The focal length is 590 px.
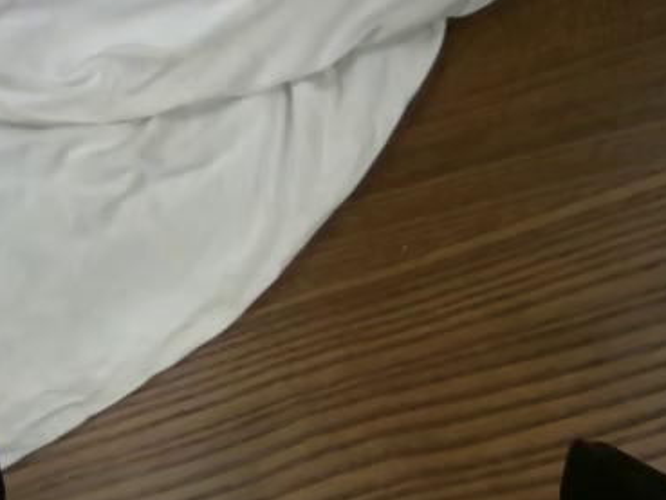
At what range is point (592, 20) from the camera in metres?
0.216

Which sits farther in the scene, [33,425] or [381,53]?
[33,425]

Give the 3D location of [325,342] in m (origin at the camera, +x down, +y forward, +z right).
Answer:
(0.036, 0.231, -0.003)

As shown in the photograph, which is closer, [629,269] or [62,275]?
[629,269]

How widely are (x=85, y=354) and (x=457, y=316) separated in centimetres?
15.4

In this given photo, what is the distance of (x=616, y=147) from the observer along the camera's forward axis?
0.710 ft

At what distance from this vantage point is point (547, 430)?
22.2 cm

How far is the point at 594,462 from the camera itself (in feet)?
0.293

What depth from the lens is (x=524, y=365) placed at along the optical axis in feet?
0.730

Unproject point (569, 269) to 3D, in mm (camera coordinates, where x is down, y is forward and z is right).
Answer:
(7, 220, 86)

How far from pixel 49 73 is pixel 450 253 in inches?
7.17

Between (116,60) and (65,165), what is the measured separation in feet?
0.160

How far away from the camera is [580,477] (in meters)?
0.093

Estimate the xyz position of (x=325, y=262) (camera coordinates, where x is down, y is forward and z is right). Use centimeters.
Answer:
(0.5, 23.0, -0.3)

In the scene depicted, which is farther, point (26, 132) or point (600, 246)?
point (26, 132)

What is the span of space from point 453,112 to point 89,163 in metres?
0.149

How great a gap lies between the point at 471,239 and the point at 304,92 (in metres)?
0.085

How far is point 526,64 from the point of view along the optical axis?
21.9 cm

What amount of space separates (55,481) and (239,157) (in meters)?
0.162

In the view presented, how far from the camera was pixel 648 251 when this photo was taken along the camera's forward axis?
0.710ft

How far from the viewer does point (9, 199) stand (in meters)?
0.245
